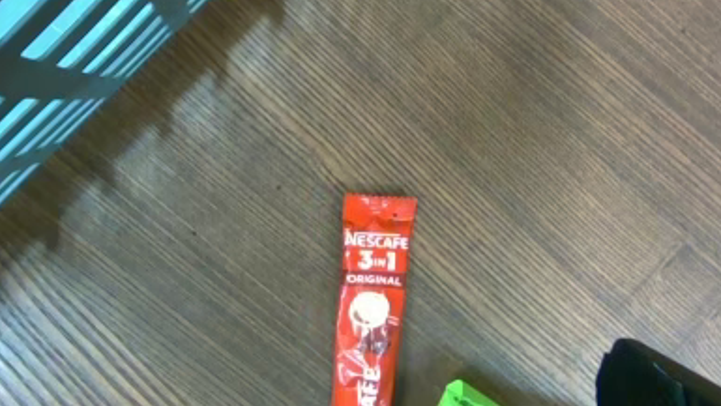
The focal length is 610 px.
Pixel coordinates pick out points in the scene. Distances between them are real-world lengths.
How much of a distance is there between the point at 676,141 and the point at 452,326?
14.5cm

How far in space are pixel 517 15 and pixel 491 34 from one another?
0.016 metres

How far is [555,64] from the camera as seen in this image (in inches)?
11.92

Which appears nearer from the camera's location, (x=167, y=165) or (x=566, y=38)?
(x=167, y=165)

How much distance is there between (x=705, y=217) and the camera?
0.320m

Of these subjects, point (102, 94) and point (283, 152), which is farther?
point (283, 152)

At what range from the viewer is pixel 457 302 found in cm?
30.5

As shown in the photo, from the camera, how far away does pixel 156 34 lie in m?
0.217

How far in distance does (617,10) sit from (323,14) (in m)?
0.145

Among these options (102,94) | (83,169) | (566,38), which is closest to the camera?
(102,94)

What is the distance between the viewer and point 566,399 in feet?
1.040

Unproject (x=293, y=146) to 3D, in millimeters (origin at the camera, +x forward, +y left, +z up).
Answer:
(287, 32, 27)

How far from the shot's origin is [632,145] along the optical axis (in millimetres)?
312

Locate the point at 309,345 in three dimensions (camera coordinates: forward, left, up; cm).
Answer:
(29.6, 2.5, -6.8)

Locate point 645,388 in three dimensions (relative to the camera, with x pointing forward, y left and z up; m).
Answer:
(0.090, -0.039, -0.025)

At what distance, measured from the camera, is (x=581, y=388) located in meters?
0.318

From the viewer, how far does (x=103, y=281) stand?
0.917 feet

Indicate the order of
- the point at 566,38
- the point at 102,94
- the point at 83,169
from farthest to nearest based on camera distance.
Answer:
the point at 566,38 > the point at 83,169 > the point at 102,94

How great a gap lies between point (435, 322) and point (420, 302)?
0.013 metres

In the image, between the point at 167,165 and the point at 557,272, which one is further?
the point at 557,272

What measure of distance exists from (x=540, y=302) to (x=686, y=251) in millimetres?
78

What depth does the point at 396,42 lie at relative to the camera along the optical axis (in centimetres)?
29.1

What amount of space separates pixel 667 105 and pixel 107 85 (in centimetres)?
26.4
